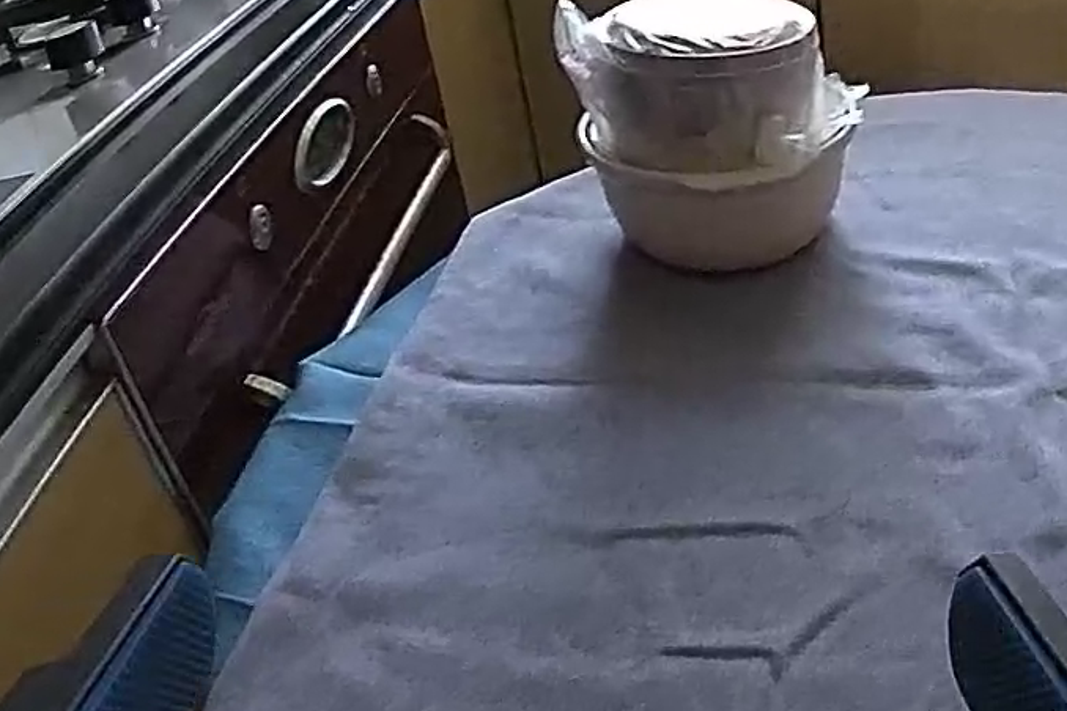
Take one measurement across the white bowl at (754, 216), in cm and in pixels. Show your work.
Physical size ≈ 15.0 cm
Edge pixels: (603, 191), (836, 197)
Size in pixels = √((836 - 603)² + (197 - 191)²) = 233 px
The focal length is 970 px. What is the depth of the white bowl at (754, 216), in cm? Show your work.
Depth = focal length · physical size / size in pixels = 970 · 15.0 / 233 = 62.4 cm
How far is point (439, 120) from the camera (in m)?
0.973
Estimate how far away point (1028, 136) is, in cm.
72.6
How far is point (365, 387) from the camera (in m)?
0.567
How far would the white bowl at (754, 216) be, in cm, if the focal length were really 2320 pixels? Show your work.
Depth = focal length · physical size / size in pixels = 2320 · 15.0 / 233 = 149.4 cm
